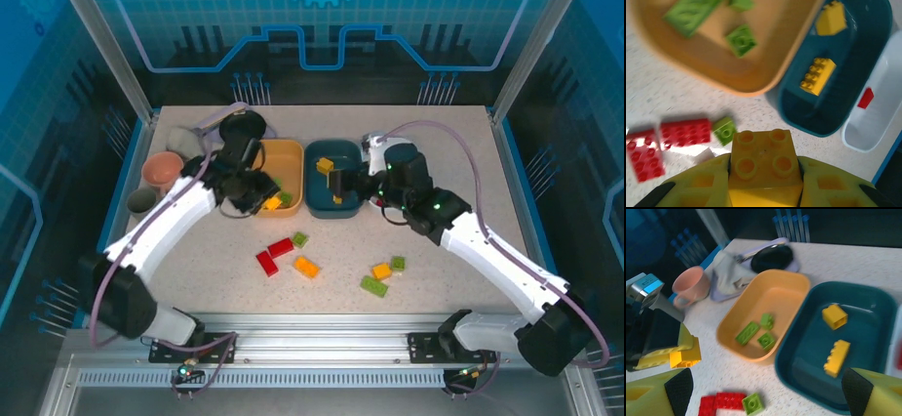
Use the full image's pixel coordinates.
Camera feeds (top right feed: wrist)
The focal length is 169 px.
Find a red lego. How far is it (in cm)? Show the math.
Location: (865, 98)
Edges: (862, 107), (871, 89)
Size in pixels = sqrt((871 - 862)^2 + (107 - 89)^2) = 20 px
Physical size: about 4.5 cm
Distance = focal length * physical size / size in pixels = 169 * 4.5 / 20 = 38.0 cm
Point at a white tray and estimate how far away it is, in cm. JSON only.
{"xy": [859, 138], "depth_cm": 41.5}
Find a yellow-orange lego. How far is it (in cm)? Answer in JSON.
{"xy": [763, 157], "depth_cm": 7.8}
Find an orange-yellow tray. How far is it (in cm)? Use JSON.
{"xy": [756, 82], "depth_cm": 22.1}
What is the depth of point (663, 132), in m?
0.210
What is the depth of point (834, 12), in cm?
25.9
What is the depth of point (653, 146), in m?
0.210
